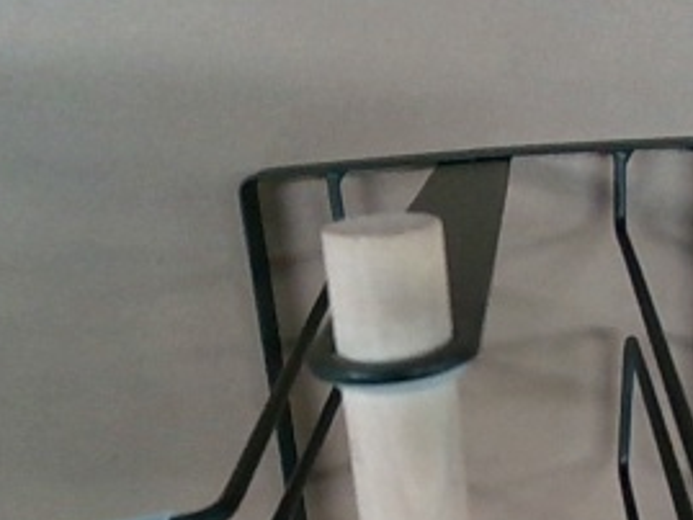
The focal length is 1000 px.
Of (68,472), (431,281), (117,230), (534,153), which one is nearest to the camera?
(431,281)

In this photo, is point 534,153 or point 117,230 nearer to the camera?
point 534,153

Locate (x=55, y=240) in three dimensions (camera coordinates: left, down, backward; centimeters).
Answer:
(8.3, -0.5, -30.5)

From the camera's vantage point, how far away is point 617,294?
0.277 meters

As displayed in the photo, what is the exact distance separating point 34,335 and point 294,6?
12.7 centimetres

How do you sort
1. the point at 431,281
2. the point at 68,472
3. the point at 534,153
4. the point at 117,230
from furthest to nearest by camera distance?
1. the point at 68,472
2. the point at 117,230
3. the point at 534,153
4. the point at 431,281

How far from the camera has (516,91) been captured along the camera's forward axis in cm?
27.0

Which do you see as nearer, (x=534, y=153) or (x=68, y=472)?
(x=534, y=153)

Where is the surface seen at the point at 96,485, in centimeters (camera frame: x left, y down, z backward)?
(7.8, 7.2, -32.2)

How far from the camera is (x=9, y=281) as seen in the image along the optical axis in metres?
0.311

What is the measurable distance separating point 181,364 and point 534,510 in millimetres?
116

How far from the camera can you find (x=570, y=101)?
26.7 centimetres

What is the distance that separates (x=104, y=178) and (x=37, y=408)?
7.7 cm

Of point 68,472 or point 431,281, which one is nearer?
point 431,281

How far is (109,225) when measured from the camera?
0.986 feet

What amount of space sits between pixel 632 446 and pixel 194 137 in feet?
0.507

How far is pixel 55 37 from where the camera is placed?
11.43 inches

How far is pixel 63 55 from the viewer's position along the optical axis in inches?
11.46

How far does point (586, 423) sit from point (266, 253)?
0.106 m

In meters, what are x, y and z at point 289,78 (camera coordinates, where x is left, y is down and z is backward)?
(0.014, -0.049, -0.281)

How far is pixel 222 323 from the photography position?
30.1 centimetres

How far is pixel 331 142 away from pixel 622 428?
4.63 inches

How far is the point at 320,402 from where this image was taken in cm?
30.1
